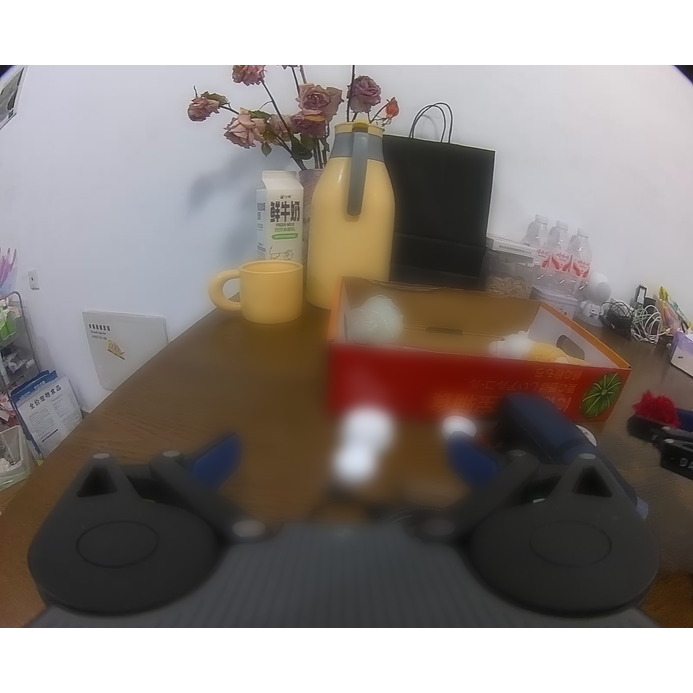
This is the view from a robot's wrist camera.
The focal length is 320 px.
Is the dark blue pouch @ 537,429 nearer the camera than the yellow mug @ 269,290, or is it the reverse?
the dark blue pouch
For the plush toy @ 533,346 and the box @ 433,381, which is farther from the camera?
the plush toy
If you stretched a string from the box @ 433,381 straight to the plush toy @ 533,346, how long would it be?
14.3 cm
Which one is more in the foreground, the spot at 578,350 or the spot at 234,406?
the spot at 234,406
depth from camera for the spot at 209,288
44.9 cm
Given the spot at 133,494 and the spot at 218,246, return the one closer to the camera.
the spot at 133,494
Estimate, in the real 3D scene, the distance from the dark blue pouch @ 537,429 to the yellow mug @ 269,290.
36.6 cm
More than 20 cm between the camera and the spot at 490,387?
yes
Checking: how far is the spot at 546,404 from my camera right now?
22.1 cm
